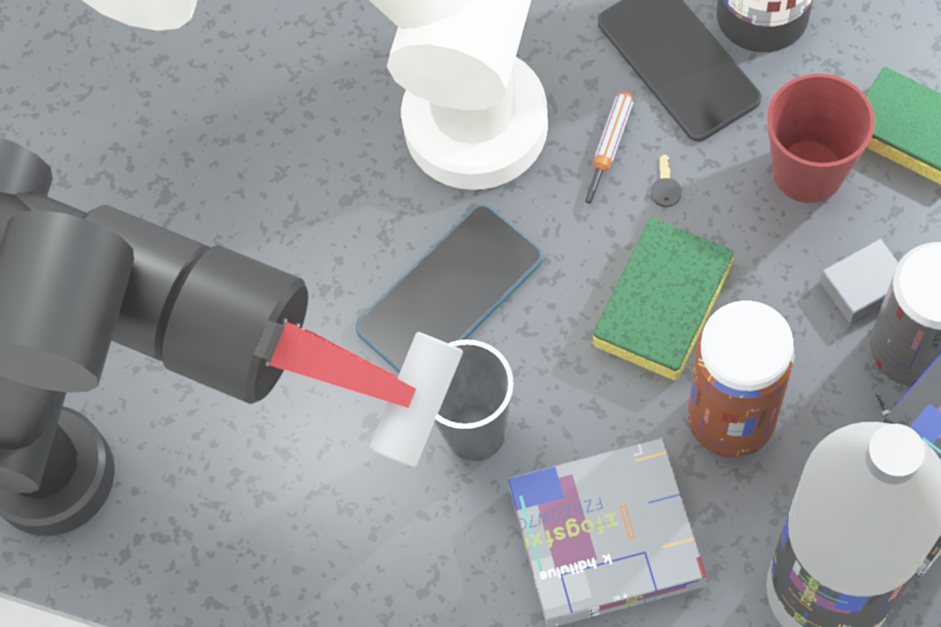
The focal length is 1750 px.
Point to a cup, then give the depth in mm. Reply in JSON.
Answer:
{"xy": [817, 134], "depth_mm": 1377}

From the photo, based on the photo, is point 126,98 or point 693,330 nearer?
point 693,330

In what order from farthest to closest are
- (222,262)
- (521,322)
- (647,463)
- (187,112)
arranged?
1. (187,112)
2. (521,322)
3. (647,463)
4. (222,262)

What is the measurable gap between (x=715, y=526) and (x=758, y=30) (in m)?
0.404

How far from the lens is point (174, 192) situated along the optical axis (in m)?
1.411

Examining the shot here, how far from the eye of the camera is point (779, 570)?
1.173 metres

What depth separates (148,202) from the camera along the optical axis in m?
1.409

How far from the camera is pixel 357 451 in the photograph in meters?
1.315

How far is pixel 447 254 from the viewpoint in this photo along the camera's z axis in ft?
4.476

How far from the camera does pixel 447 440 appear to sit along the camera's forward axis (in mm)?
1269

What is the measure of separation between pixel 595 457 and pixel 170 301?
15.73 inches

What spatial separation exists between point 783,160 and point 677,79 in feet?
0.468

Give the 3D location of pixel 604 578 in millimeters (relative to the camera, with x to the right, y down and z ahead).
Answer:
(94, 187, 1234)

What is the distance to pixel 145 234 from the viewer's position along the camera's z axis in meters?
1.004

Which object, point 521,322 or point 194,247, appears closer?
point 194,247

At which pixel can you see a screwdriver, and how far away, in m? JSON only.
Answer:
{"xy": [610, 139], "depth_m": 1.388}

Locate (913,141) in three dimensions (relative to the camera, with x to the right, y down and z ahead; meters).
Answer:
(0.343, -0.133, 1.357)

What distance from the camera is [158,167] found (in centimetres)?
142.1

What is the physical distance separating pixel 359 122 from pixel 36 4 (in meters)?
0.307
